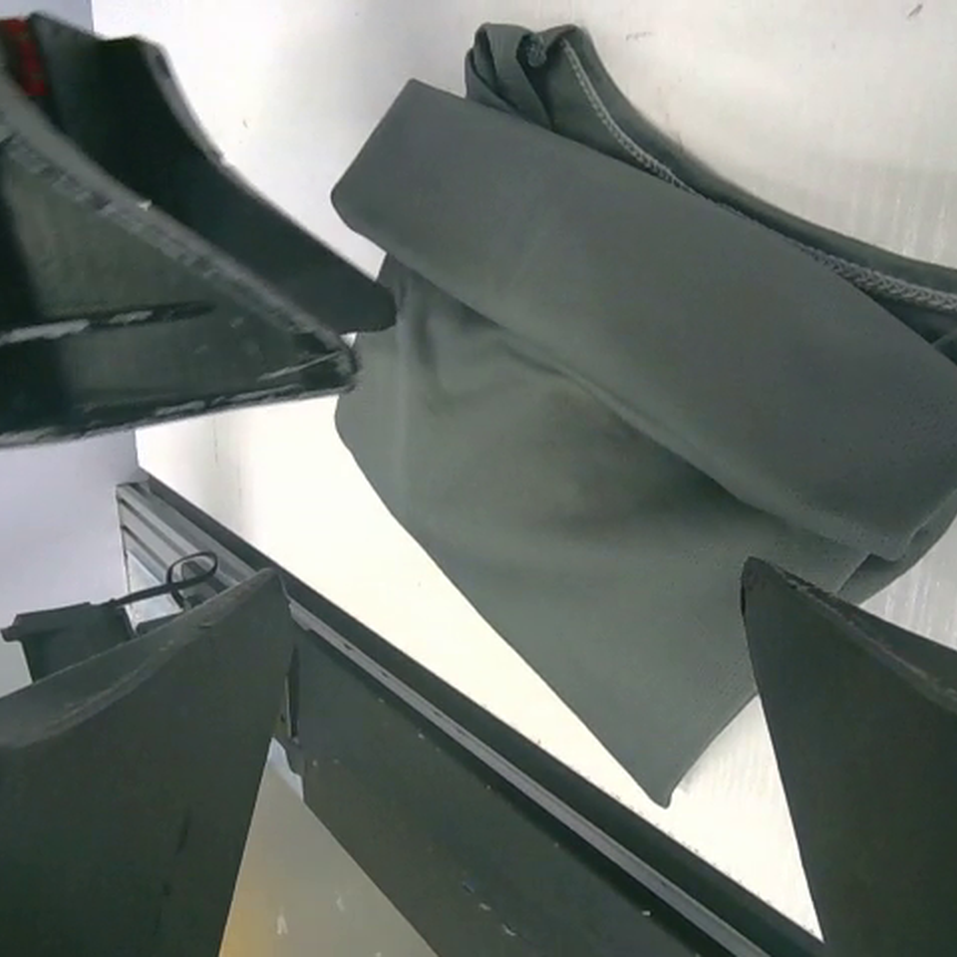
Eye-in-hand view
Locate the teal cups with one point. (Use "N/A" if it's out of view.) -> N/A
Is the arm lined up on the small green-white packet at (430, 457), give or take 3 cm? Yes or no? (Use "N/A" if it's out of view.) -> N/A
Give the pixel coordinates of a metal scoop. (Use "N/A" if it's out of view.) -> N/A
